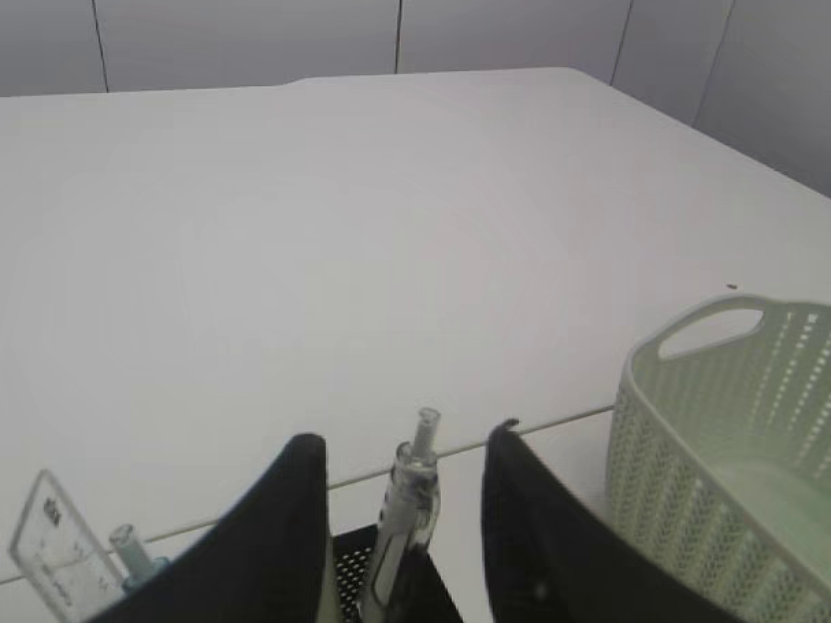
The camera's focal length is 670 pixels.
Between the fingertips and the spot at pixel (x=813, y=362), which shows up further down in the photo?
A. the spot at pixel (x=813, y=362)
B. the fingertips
B
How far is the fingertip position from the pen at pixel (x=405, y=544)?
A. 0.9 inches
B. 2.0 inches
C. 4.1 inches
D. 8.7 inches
B
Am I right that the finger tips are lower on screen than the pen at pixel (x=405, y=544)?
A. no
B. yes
A
